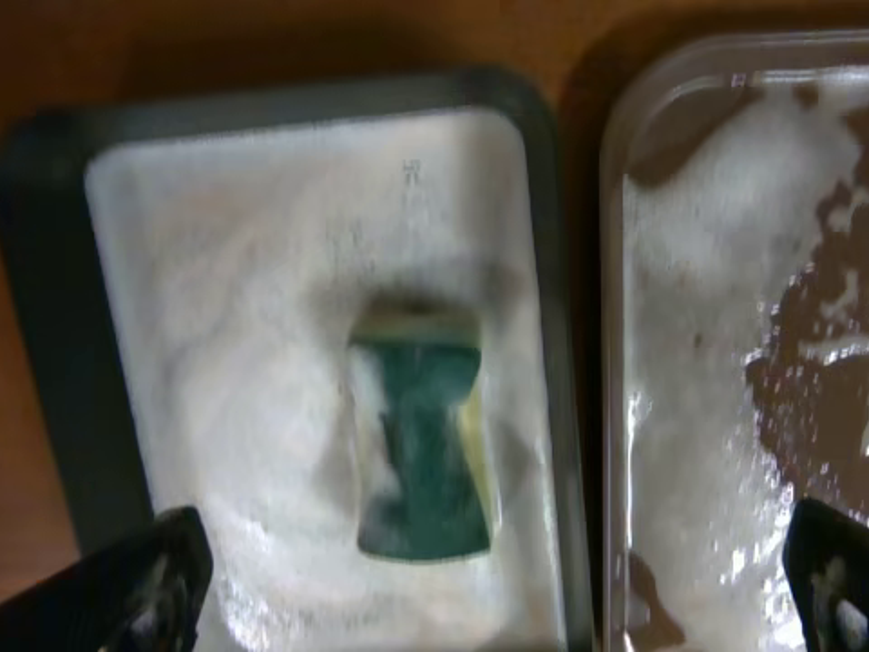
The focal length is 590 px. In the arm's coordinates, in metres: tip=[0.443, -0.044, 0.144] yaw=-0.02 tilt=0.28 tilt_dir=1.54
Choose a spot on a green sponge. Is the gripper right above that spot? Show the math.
Green sponge: pixel (413, 346)
Where the gripper would land: (496, 345)
Gap right in the picture ~ -0.030 m
Gap up in the picture ~ 0.006 m
Picture right, in the arm's axes = (cos(yaw), sin(yaw)) = (cos(-0.02), sin(-0.02)) = (1.000, -0.020)
Picture up, in the arm's axes = (-sin(yaw), cos(yaw)) = (0.020, 1.000)
Move = gap right * picture right + gap up * picture up = -0.030 * (1.000, -0.020) + 0.006 * (0.020, 1.000) = (-0.030, 0.007) m
Goal = tip + move = (0.443, -0.044) + (-0.030, 0.007) = (0.413, -0.037) m
Distance to move = sqrt((-0.030)**2 + 0.007**2) = 0.031 m
Lined up (within 0.02 m)? 0.031 >= 0.02, so no
